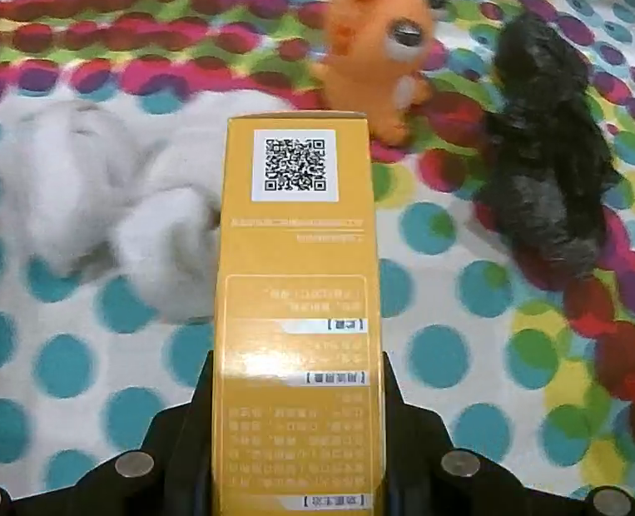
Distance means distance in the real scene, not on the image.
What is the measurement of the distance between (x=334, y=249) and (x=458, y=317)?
11.1cm

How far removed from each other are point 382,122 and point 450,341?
0.098m

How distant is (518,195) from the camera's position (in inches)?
7.50

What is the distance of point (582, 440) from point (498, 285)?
0.241 ft

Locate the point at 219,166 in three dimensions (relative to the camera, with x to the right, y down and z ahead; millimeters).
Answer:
(-30, -28, 155)

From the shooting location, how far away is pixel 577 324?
0.196m

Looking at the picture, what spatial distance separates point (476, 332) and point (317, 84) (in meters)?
0.136

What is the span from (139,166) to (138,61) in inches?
3.71

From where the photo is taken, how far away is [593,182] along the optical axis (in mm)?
190

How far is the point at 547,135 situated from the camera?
191 mm

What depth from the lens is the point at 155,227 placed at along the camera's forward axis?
0.151 meters

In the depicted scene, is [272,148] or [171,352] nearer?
[272,148]

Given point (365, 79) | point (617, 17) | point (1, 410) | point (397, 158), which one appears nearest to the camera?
point (1, 410)

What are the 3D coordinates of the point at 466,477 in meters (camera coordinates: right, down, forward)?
(0.024, 0.036, 0.076)

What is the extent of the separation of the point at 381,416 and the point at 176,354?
108 millimetres

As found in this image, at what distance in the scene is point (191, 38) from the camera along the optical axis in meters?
0.245

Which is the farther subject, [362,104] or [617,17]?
[617,17]

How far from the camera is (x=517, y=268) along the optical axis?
205 mm

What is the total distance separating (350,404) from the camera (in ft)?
0.290

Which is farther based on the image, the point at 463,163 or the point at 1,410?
the point at 463,163

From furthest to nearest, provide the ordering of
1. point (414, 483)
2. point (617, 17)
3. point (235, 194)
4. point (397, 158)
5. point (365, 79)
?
point (617, 17) > point (397, 158) > point (365, 79) > point (235, 194) > point (414, 483)

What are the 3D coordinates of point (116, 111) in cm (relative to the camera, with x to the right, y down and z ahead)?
(-9.4, -6.8, 22.0)

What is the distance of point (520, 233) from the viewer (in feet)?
0.632
